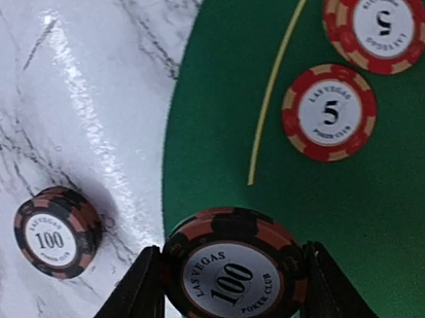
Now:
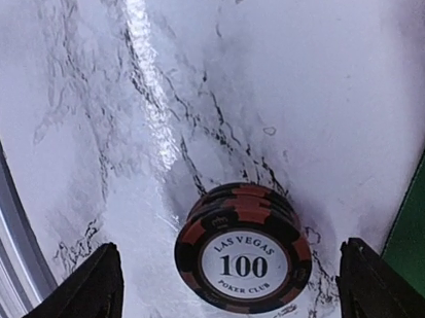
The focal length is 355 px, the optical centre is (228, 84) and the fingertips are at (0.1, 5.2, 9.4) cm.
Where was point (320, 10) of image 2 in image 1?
[69, 62]
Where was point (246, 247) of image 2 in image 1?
[45, 225]
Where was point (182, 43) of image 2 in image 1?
[2, 102]
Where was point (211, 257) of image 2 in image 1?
[31, 236]
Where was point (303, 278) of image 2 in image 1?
[85, 246]
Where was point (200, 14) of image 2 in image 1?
[8, 82]
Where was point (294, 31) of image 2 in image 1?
[57, 80]
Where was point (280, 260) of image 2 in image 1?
[67, 233]
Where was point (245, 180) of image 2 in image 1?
[54, 185]
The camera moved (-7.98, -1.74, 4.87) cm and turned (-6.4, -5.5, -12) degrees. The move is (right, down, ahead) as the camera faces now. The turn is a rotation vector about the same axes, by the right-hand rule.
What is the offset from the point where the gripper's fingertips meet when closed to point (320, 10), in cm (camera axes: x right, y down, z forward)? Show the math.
Match in image 1: (69, 62)
Lens distortion: too large to triangulate
Estimated depth ≈ 10.3 cm
Right of the camera = (x - centre x) * depth / focal length = (320 - 228) * 10.3 / 355 = 2.7 cm
Down from the camera = (y - centre y) * depth / focal length = (10 - 84) * 10.3 / 355 = -2.1 cm
From the fingertips = (right, down, depth) - fingertips = (2.7, -2.1, 10.3) - (0.1, 5.2, 9.4) = (2.6, -7.3, 0.9) cm
Would the fingertips close on that exact spot? no
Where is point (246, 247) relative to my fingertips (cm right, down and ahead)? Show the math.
Match in image 1: (45, 225)
Lens distortion: too large to triangulate
Estimated depth ≈ 9.4 cm
Right of the camera ≈ 0.5 cm
Down from the camera ≈ 4.6 cm
From the fingertips = (right, down, depth) - fingertips = (0.5, 4.6, 9.4) - (0.1, 5.2, 9.4) = (0.4, -0.6, 0.0) cm
Would the fingertips close on that exact spot? yes
